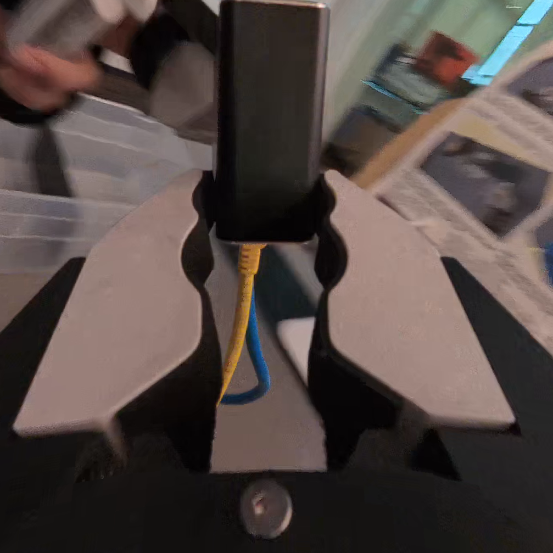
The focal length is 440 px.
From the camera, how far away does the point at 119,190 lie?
1.900ft

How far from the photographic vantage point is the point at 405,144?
0.485 meters

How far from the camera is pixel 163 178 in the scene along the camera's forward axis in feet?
1.806

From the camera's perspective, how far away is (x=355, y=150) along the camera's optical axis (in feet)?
12.480

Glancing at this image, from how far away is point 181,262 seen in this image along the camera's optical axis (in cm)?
9.3

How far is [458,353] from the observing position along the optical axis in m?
0.077

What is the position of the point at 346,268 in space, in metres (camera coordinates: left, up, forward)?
(-0.014, 0.003, 0.092)

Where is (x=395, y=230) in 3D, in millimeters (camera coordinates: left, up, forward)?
(-27, 12, 101)

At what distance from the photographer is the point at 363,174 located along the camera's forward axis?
50.4 centimetres

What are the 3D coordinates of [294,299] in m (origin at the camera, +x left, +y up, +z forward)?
(-0.025, -0.022, 0.630)

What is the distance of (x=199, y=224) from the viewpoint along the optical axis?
0.338ft

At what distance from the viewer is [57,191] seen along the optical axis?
470mm
